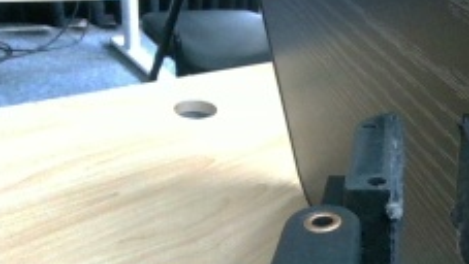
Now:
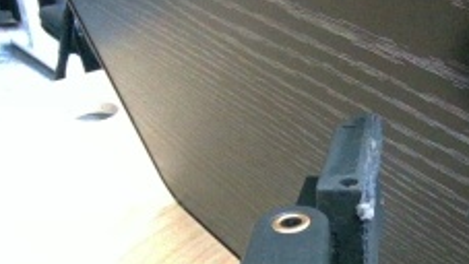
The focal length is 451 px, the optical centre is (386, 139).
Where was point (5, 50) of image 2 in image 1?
[104, 49]
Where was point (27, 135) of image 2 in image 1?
[140, 125]
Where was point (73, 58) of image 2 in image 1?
[167, 62]
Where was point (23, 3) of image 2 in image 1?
[126, 8]
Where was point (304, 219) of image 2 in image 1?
on the gripper
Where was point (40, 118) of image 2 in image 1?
[150, 111]
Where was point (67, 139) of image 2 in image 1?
[172, 132]
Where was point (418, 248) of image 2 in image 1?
out of view
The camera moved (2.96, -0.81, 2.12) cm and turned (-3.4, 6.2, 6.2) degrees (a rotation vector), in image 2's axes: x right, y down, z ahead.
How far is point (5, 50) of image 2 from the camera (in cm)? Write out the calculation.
Same point in image 1: (104, 49)
Lens distortion: too large to triangulate
Depth by eye ~ 166.8 cm
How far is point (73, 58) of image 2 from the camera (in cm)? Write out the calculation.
Same point in image 1: (167, 62)
Lens distortion: small
With the camera's turn undone = (167, 62) rotated by (3.4, -6.2, -6.2) degrees = (91, 57)
Parallax in x = 91 - 73 = 18 px
Pixels from centre = 91 - 386 = -295 px
Depth = (focal length * move right - pixels from centre * move ahead) / parallax = (451 * 2.96 - (-295) * 2.12) / 18 = (1334.96 - (-625.4)) / 18 = 1960.36 / 18 = 108.9 cm
